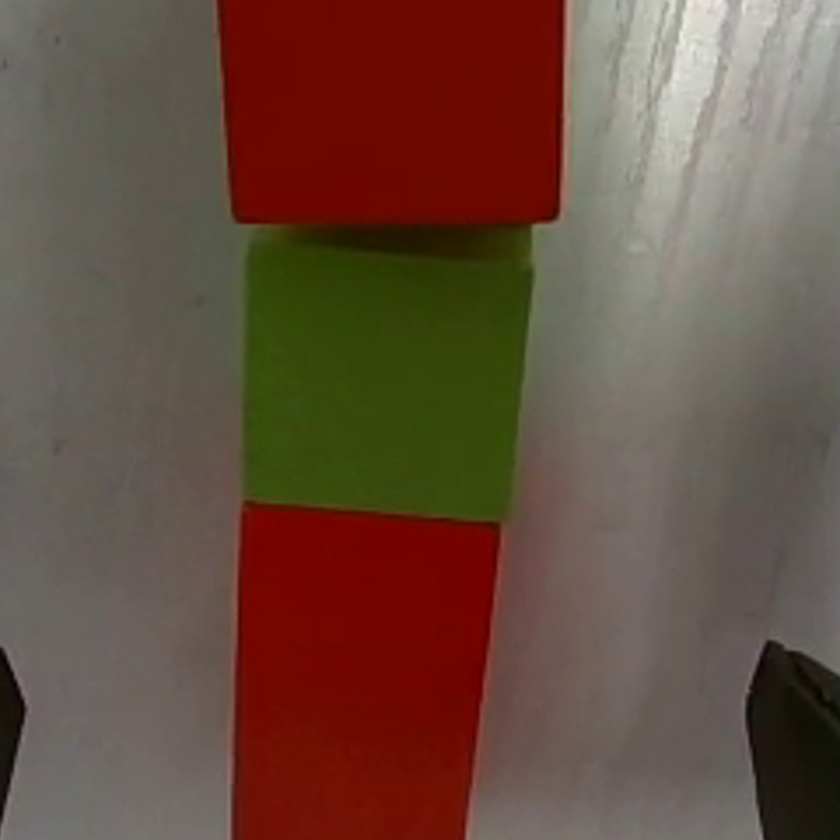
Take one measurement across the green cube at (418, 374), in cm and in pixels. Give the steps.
True size ≈ 2.4 cm
Edges: (246, 374), (523, 374)
Apparent size = 523 − 246 = 277 px
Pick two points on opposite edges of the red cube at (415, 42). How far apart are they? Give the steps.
True size ≈ 2.5 cm
Edges: (222, 42), (565, 42)
Apparent size = 565 − 222 = 343 px
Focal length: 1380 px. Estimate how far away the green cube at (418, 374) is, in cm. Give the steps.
Distance = focal length × true size ÷ apparent size = 1380 × 2.4 ÷ 277 = 12.0 cm
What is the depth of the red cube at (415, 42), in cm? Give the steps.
Distance = focal length × true size ÷ apparent size = 1380 × 2.5 ÷ 343 = 10.1 cm
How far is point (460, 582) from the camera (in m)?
0.130
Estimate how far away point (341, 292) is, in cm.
11.8
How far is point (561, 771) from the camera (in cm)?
16.8
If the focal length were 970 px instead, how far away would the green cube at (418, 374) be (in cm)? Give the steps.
Distance = focal length × true size ÷ apparent size = 970 × 2.4 ÷ 277 = 8.4 cm
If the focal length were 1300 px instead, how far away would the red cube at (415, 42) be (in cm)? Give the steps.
Distance = focal length × true size ÷ apparent size = 1300 × 2.5 ÷ 343 = 9.5 cm
